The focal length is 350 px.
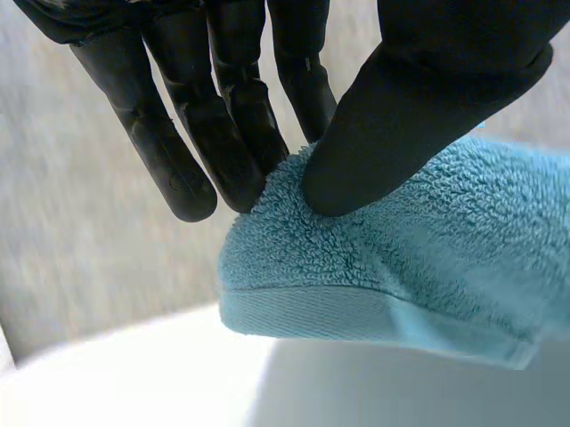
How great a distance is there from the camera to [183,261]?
1.895 feet

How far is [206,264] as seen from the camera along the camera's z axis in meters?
0.586

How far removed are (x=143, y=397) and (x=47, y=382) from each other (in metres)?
0.172

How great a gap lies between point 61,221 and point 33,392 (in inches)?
9.35

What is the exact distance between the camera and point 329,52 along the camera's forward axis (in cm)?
59.1

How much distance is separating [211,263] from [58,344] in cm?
27.0

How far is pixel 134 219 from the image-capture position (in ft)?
1.819

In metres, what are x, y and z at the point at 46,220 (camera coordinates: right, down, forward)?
(-0.365, 0.006, 0.528)

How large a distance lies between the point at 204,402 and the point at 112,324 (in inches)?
11.24

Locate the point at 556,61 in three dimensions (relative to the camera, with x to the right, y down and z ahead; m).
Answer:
(0.536, -0.307, 0.688)

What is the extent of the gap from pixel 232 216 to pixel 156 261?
0.144 metres

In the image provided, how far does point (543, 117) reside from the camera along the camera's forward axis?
69.8 cm

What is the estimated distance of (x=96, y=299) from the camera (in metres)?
0.556

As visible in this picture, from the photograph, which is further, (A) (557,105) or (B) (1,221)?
(A) (557,105)

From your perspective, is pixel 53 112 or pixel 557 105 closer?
pixel 53 112

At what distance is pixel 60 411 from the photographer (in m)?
0.383

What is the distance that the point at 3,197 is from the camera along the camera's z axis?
513mm

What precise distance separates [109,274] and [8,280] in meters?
0.144

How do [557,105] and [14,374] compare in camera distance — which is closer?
[14,374]

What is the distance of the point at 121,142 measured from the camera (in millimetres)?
538

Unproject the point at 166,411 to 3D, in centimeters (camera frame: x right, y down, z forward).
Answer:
(-12.1, 19.8, 35.1)
